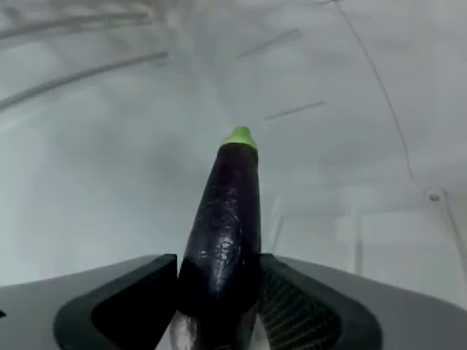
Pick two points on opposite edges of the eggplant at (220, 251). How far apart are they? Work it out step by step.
True span ≈ 3.4 cm
Edge pixels: (186, 247), (260, 256)
Span in pixels = √((260 - 186)² + (256 - 247)²) = 75 px
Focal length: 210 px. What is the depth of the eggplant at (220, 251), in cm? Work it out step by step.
Depth = focal length × true span / span in pixels = 210 × 3.4 / 75 = 9.5 cm
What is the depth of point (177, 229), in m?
0.149
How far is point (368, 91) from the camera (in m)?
0.125
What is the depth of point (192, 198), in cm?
16.8
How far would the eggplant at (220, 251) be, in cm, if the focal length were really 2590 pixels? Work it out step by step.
Depth = focal length × true span / span in pixels = 2590 × 3.4 / 75 = 117.4 cm
